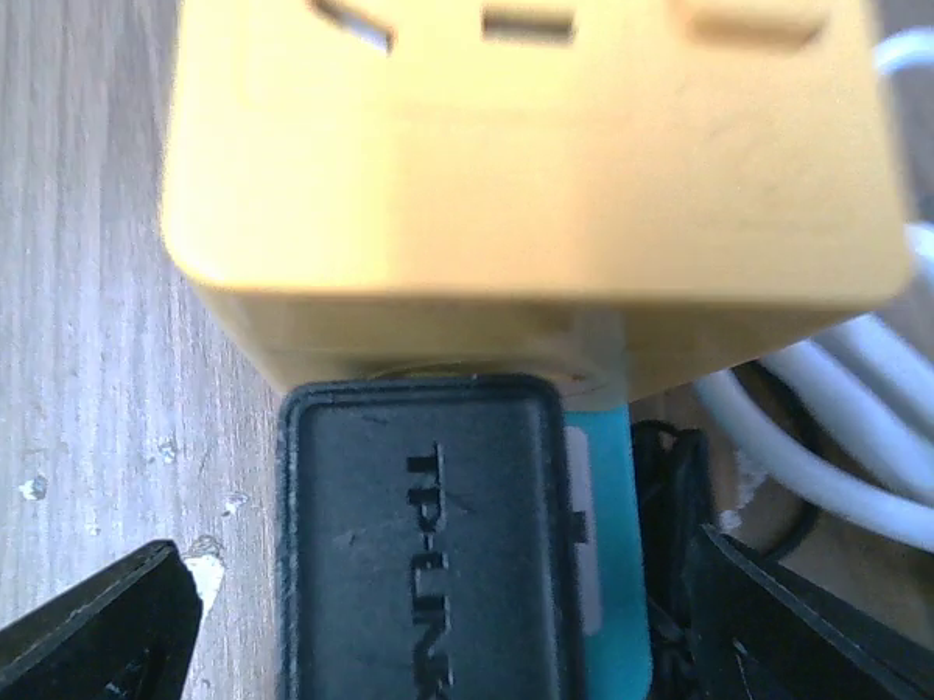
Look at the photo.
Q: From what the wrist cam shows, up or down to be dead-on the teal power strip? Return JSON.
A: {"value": "up"}
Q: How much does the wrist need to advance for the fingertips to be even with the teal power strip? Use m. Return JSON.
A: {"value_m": 0.012}
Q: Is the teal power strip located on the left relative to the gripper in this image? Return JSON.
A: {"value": false}
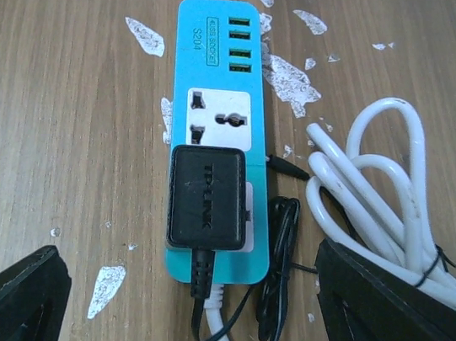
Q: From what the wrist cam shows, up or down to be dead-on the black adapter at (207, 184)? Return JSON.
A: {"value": "up"}
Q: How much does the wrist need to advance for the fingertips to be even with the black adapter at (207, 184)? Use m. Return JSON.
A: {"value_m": 0.024}
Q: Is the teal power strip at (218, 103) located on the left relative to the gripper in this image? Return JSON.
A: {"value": false}
